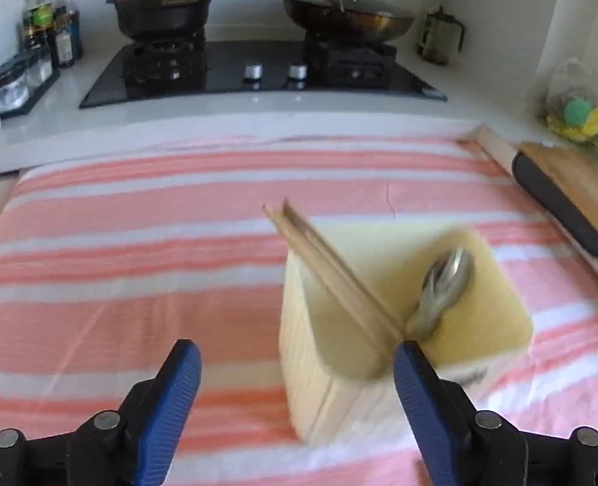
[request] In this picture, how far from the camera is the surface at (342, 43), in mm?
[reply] 749 mm
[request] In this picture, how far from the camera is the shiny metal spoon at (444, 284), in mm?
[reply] 301 mm
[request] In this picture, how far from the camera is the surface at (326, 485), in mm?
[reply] 239 mm
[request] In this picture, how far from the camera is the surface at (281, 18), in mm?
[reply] 957 mm
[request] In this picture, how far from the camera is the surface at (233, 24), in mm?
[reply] 936 mm
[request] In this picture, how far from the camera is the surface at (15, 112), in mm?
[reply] 527 mm
